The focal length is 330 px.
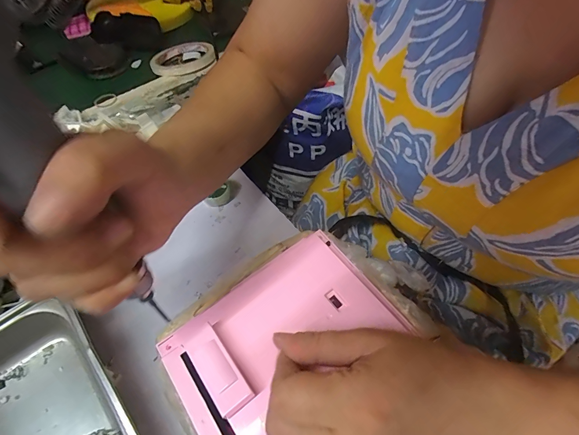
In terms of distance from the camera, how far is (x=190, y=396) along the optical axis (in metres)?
0.218

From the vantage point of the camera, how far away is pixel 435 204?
24.0 centimetres

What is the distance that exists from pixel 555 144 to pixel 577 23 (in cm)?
5.7

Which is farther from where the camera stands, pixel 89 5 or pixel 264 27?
pixel 89 5

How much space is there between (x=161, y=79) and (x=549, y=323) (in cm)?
57.2

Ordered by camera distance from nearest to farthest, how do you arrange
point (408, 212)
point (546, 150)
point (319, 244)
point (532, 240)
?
point (546, 150), point (532, 240), point (319, 244), point (408, 212)

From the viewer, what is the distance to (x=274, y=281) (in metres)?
0.257

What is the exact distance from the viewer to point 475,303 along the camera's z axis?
1.131ft

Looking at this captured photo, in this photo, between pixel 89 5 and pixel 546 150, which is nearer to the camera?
pixel 546 150

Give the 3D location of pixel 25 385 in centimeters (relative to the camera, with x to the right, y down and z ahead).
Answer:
(-20.8, 13.2, 25.8)

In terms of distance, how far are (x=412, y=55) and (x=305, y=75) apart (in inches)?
5.75

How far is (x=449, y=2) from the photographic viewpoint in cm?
17.7

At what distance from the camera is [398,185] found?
0.259 m

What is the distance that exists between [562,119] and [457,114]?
2.01 inches

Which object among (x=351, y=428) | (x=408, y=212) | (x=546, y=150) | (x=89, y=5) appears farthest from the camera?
(x=89, y=5)

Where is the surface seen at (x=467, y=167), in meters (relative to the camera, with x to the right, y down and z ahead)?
(0.112, -0.031, 0.206)

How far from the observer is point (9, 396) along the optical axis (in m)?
0.254

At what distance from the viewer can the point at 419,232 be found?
318mm

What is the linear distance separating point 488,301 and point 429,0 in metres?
0.287

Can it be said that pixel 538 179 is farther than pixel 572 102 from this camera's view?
Yes

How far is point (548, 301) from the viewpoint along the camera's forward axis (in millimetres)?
341

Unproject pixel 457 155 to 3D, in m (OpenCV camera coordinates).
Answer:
(0.106, -0.039, 0.207)

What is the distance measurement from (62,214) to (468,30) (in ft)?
0.701
